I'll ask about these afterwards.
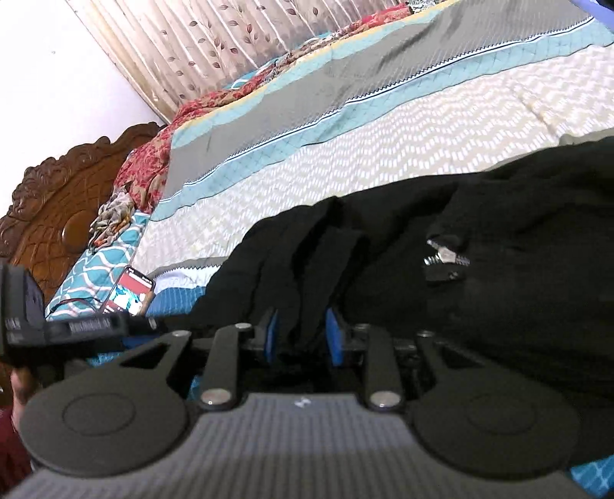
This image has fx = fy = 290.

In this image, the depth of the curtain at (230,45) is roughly 1.086 m.
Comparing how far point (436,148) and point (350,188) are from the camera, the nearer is point (436,148).
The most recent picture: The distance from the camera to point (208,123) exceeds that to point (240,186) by 0.278 m.
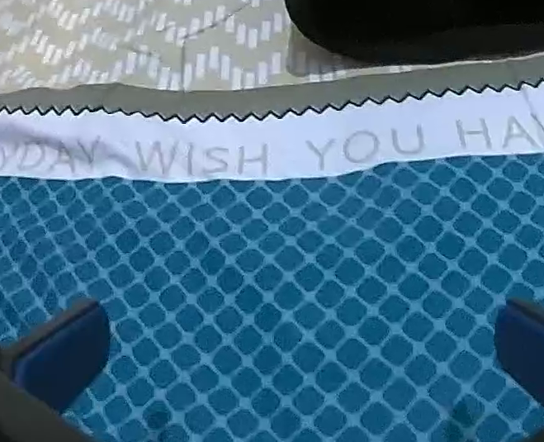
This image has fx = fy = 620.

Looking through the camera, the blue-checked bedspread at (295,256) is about 0.256 m away.
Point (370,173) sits 0.271 m from the camera.
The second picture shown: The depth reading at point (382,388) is 0.218 m.
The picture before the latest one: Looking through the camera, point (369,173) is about 0.341 m away.
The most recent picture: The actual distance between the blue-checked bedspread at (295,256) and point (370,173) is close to 0.051 m.
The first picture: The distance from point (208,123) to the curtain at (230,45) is 0.574 m.
